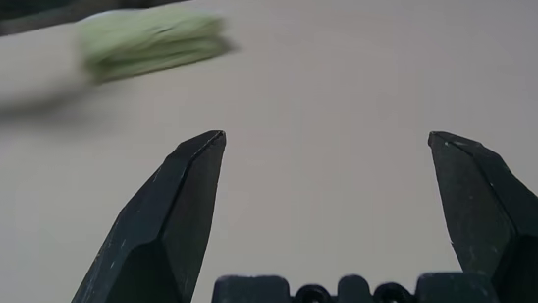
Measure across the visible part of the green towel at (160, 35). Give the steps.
True size: about 18.9 cm
Edge pixels: (80, 52), (222, 23)
Size in the image = sqrt((222 - 80)^2 + (52 - 23)^2) = 145 px
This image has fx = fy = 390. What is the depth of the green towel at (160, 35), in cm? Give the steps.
Depth = focal length * true size / size in the image = 390 * 18.9 / 145 = 50.8 cm
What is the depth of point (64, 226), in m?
0.264
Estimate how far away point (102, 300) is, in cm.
6.5
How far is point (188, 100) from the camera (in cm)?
42.1
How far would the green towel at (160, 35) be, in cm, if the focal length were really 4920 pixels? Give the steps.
Depth = focal length * true size / size in the image = 4920 * 18.9 / 145 = 641.3 cm
